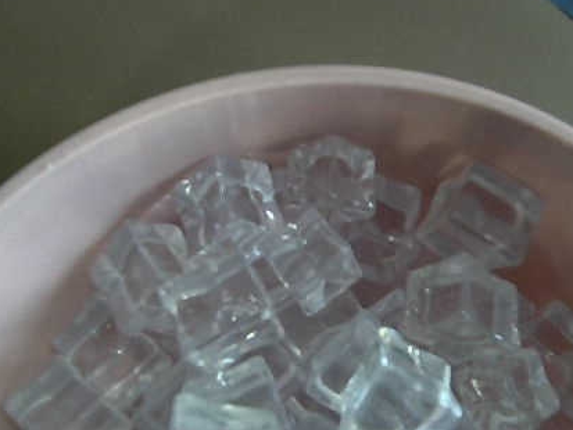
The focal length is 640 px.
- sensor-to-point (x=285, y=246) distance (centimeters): 16.9
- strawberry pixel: not found
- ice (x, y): (x=321, y=359)
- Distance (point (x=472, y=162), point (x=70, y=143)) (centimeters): 9.6
